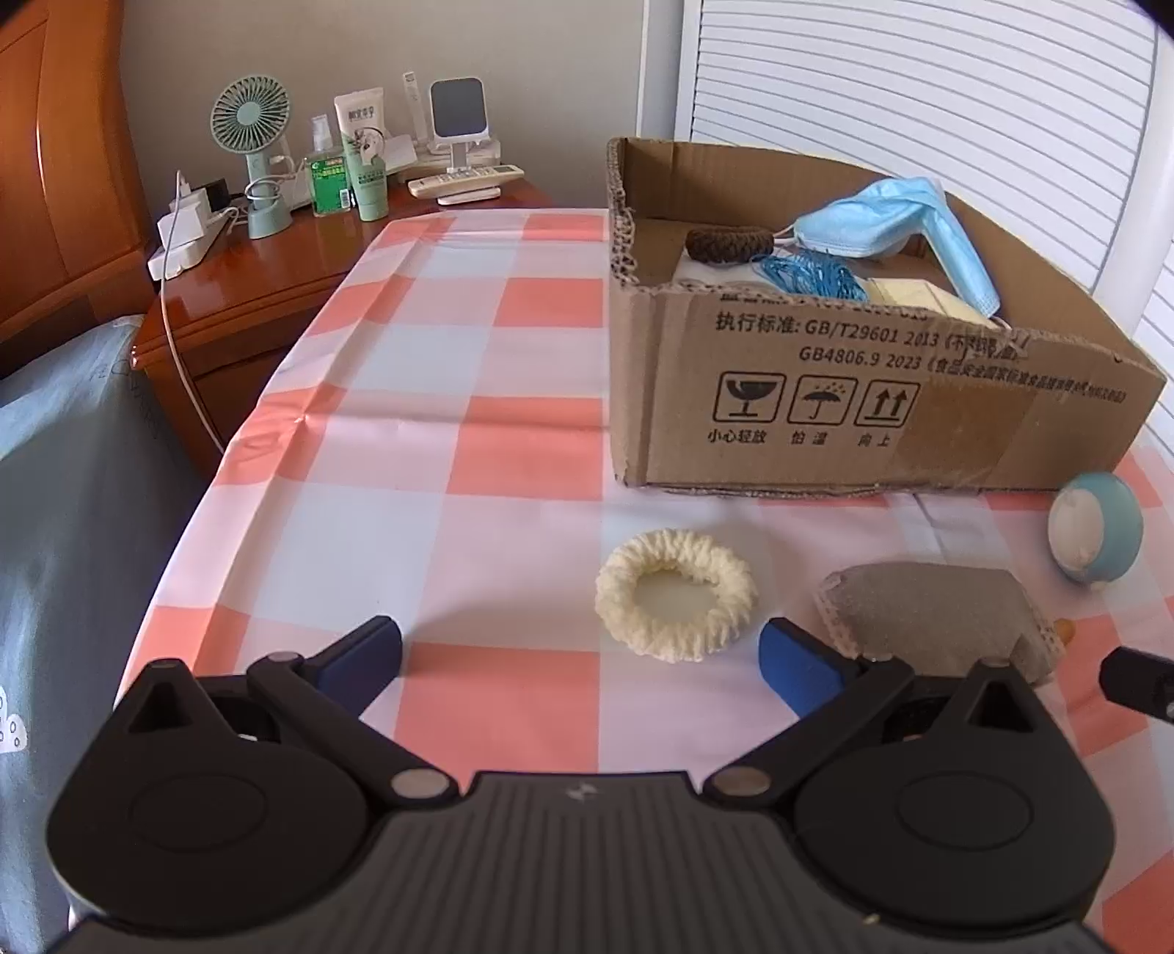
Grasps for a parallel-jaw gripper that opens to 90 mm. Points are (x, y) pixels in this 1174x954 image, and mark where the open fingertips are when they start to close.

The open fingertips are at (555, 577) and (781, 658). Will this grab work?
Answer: Yes

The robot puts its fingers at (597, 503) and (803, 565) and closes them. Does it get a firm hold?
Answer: No

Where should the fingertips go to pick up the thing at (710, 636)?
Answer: [[566, 572], [780, 633]]

